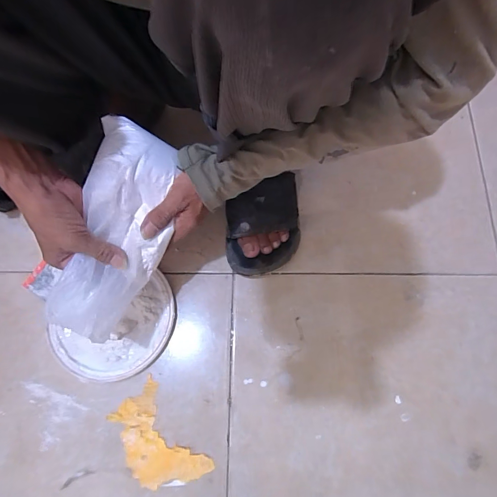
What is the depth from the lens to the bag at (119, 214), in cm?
39.2
